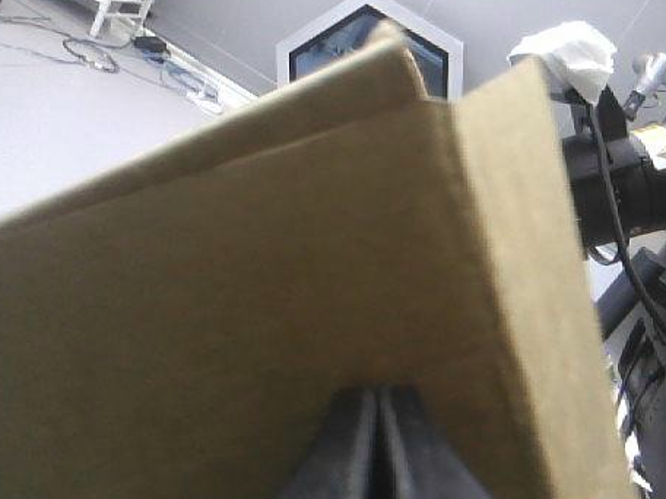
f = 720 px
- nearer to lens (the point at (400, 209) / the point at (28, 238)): the point at (400, 209)
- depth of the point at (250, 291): 116 millimeters
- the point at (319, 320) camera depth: 114 millimeters
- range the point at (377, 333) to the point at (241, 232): 26 millimeters
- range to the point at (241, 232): 114 millimeters
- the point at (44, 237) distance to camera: 125 millimeters
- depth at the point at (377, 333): 112 millimeters
